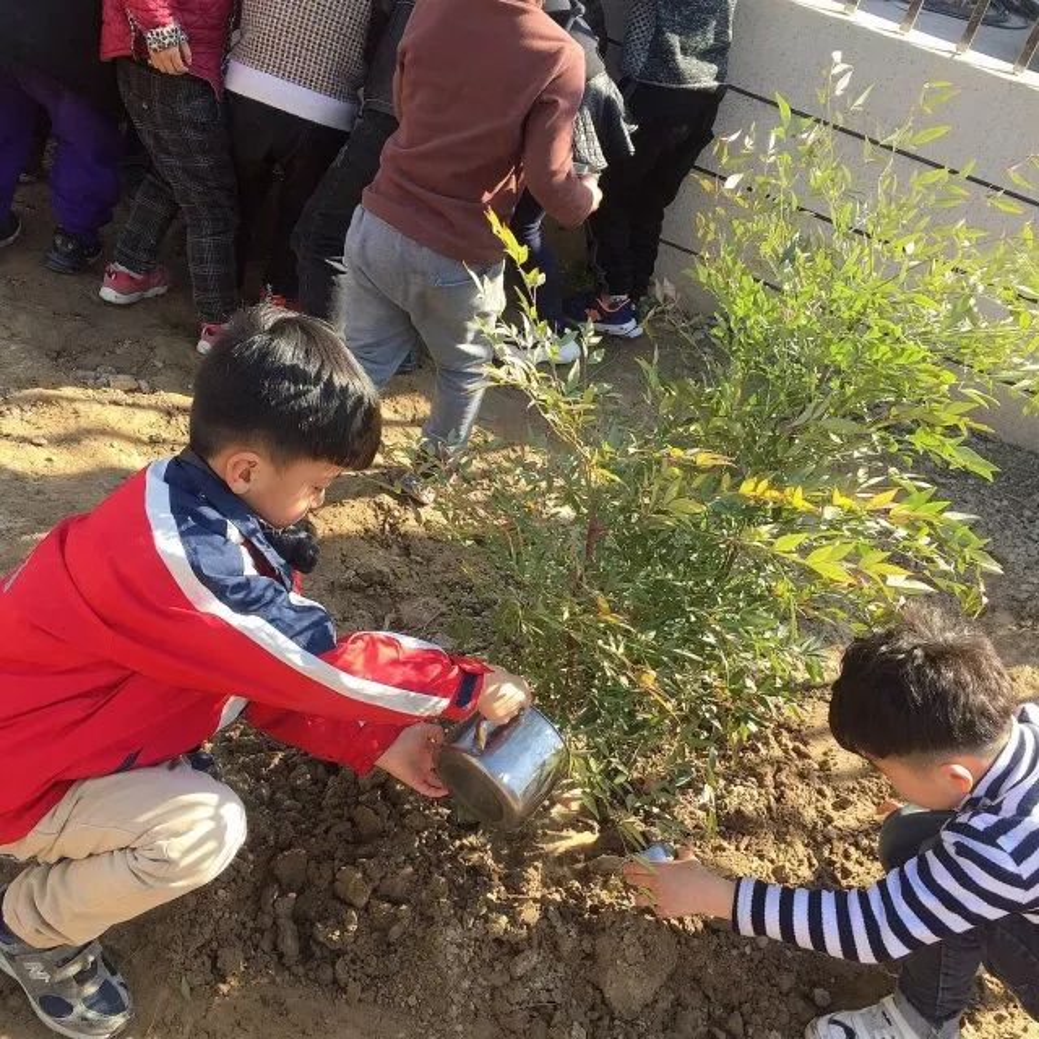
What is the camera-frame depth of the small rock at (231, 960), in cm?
210.5
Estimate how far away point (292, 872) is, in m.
2.227
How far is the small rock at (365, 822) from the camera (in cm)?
230.3
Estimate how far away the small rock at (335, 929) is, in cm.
215.8
